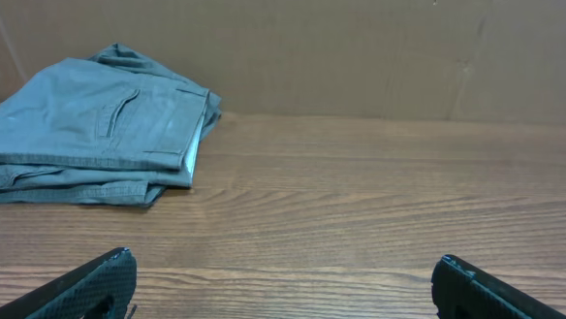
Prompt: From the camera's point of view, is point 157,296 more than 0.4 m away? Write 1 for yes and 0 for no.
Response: 0

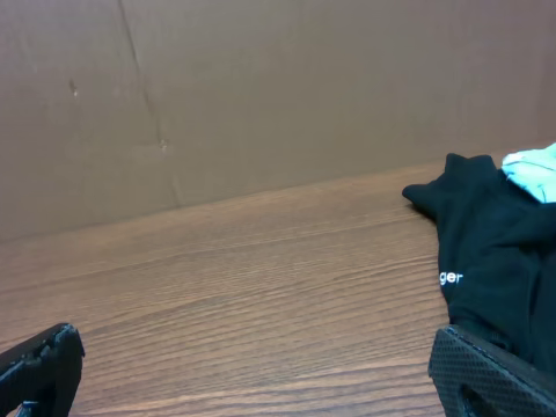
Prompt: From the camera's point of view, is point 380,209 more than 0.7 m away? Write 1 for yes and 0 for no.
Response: 0

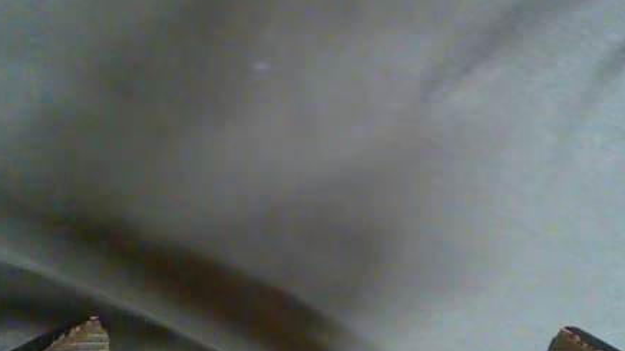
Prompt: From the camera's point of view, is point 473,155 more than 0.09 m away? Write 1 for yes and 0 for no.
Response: 1

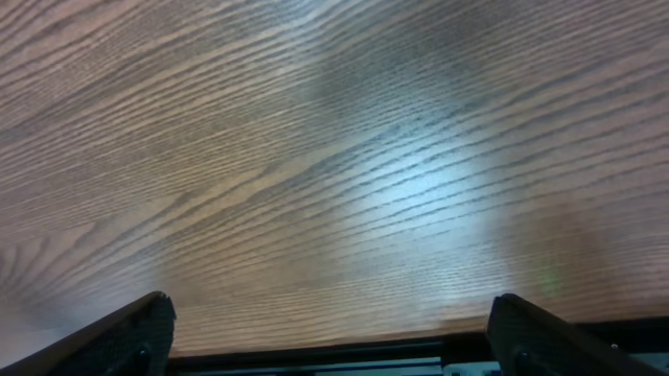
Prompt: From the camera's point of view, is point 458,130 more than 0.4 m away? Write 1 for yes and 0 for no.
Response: 0

